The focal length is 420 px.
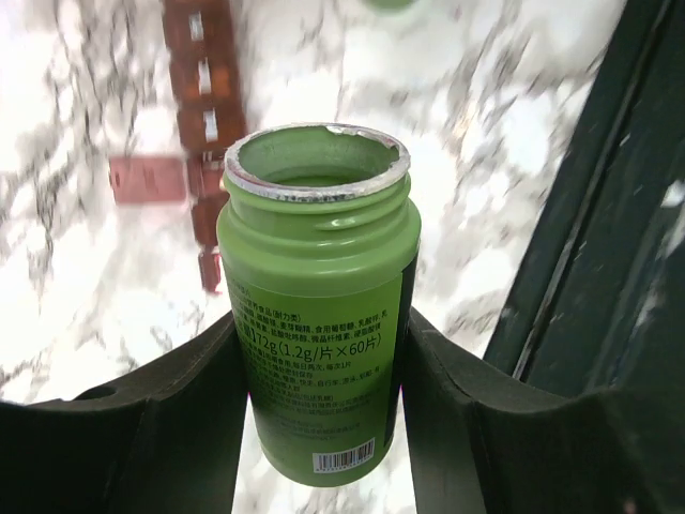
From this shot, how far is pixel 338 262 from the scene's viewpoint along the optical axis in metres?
0.09

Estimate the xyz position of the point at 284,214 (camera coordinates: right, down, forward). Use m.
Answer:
(-0.012, -0.009, 0.082)

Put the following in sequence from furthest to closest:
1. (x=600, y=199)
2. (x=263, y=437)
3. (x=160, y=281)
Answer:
1. (x=600, y=199)
2. (x=160, y=281)
3. (x=263, y=437)

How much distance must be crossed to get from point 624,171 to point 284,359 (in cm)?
30.5

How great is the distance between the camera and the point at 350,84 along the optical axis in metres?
0.28

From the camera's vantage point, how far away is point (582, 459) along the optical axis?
40 mm

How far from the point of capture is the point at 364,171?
108mm

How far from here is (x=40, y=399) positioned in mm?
269

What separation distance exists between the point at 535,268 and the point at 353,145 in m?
0.23

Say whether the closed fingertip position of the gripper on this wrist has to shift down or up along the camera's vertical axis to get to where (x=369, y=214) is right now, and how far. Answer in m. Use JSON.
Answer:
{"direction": "up", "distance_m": 0.028}

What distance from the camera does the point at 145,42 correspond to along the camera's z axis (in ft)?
0.86

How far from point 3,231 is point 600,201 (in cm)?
40.2

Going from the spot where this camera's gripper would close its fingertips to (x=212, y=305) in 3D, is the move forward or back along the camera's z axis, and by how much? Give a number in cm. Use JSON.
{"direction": "forward", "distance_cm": 12.6}

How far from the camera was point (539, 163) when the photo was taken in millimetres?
290

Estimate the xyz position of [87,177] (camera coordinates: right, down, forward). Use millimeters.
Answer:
(-165, -54, 265)

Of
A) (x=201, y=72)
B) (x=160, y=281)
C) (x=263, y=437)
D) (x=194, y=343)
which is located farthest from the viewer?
(x=160, y=281)

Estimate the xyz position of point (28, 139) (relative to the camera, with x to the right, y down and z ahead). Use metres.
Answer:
(-0.199, -0.077, 0.260)

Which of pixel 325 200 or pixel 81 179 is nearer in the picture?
pixel 325 200

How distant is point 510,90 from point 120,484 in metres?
0.31

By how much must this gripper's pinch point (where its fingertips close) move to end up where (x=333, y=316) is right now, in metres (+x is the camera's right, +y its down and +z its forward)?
(0.004, -0.007, -0.057)

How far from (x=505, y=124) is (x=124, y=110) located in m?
0.25

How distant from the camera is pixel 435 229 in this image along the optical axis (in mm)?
286

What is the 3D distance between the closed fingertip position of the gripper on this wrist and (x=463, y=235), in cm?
16.9

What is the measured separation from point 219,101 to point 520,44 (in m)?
0.20

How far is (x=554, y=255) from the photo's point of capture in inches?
11.69

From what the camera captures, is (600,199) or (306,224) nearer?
(306,224)

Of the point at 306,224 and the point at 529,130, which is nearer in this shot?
the point at 306,224
